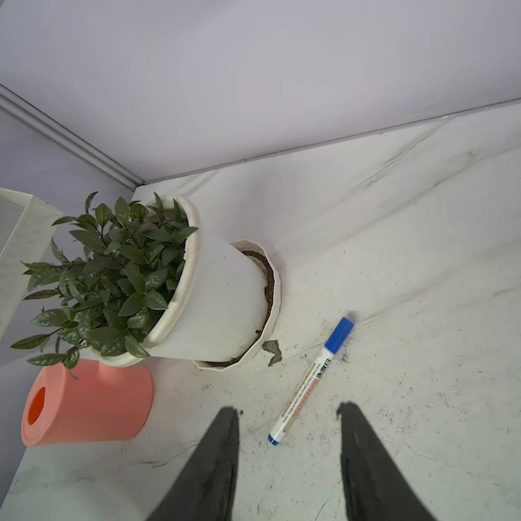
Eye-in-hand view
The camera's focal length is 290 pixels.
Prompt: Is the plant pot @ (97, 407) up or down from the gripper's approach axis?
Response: down

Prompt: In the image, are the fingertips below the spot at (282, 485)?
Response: no

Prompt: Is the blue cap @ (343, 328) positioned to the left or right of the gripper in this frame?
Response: right

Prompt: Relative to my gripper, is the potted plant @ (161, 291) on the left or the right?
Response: left

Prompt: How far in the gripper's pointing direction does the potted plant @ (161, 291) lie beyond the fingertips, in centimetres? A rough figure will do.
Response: 16 centimetres

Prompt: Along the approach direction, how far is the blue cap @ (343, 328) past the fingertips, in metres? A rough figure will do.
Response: 0.17 metres

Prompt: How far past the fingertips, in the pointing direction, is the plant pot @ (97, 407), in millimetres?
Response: 183 millimetres

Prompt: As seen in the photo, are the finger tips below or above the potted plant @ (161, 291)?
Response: below

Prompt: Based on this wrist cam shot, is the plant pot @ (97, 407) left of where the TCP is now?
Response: yes

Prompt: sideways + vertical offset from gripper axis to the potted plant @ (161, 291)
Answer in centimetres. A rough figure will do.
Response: left by 11 centimetres, then down by 6 centimetres

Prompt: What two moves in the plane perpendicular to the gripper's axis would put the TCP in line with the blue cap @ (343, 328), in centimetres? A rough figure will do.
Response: right by 6 centimetres, then down by 11 centimetres

